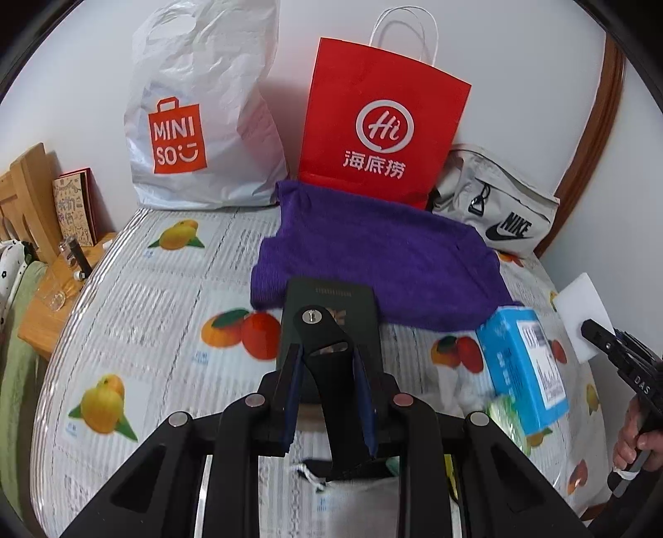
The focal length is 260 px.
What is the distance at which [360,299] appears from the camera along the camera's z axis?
213 mm

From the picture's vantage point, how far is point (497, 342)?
25.0cm

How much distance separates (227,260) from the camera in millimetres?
293

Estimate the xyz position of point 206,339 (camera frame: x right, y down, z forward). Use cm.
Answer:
(-11.8, 5.0, 22.4)

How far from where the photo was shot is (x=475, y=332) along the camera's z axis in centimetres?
29.5

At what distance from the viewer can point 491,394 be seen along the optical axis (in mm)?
239

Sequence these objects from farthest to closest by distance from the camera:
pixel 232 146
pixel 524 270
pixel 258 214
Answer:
pixel 524 270
pixel 258 214
pixel 232 146

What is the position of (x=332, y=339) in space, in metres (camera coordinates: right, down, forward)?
(0.003, 0.025, 0.119)

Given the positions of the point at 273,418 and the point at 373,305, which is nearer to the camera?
the point at 273,418

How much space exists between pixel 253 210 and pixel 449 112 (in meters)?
0.34

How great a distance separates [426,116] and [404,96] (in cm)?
4.5

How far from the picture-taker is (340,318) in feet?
0.64

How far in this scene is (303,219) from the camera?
339 mm

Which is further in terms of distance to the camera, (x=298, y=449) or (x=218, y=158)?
(x=218, y=158)

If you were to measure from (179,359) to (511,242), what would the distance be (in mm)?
593

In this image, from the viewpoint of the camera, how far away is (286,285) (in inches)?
8.90

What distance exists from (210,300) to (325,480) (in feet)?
0.68

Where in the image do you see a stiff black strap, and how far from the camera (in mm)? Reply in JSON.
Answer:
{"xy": [332, 373], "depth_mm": 112}
